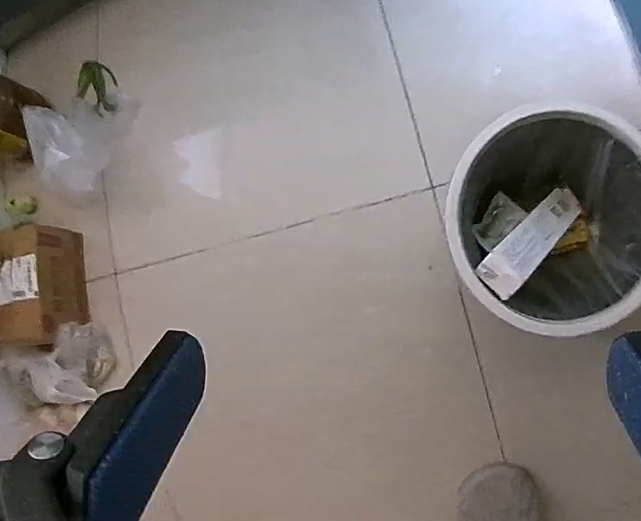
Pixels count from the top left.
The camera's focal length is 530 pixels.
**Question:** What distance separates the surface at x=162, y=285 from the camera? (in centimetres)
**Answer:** Around 86.9 centimetres.

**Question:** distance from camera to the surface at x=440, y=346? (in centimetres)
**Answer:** Around 74.7 centimetres.

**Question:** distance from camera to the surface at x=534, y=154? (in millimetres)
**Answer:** Around 567 millimetres.

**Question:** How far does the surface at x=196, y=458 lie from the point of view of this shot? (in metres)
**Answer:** Around 0.843 metres.

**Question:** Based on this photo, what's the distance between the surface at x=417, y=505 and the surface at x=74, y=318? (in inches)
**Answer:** Around 25.7 inches.

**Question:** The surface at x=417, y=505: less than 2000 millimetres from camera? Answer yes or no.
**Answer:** Yes.

